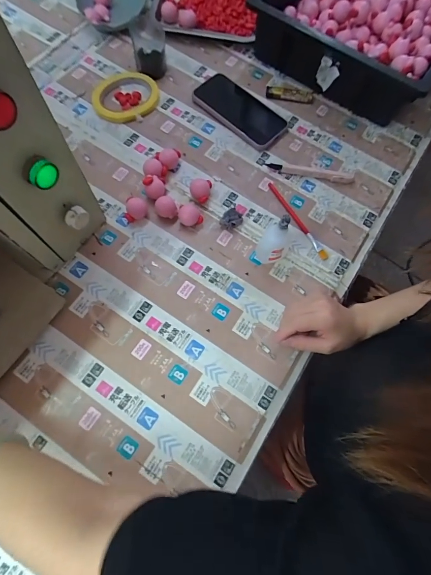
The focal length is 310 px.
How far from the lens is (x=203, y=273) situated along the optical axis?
0.424 metres

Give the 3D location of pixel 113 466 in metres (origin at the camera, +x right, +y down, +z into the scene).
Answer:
(-0.113, 0.198, 0.343)

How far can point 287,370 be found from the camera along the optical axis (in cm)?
38.7

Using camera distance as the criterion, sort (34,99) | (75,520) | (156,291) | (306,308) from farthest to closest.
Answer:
(156,291) → (306,308) → (34,99) → (75,520)

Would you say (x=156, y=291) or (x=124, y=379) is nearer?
(x=124, y=379)

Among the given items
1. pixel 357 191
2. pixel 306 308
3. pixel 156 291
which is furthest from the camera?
pixel 357 191

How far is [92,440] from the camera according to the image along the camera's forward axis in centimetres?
35.1

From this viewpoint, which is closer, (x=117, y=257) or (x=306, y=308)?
(x=306, y=308)

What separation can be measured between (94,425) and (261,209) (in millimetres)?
362

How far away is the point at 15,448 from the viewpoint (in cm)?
26.6

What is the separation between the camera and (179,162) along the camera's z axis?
0.480m

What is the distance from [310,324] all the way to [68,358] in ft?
0.968

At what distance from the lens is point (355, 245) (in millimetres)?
454

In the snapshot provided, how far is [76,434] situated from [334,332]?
0.317 m

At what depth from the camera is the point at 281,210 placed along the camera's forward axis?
0.463m

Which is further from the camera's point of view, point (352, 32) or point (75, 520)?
point (352, 32)

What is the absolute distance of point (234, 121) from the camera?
1.645 ft

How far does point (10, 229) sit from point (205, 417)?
11.56 inches

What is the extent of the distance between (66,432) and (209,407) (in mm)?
165

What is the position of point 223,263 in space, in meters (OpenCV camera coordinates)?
(0.012, -0.034, 0.432)

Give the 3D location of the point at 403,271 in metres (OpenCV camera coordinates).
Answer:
(0.807, -0.068, 1.323)

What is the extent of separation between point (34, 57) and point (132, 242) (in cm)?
40.8

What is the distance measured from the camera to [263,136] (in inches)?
19.66
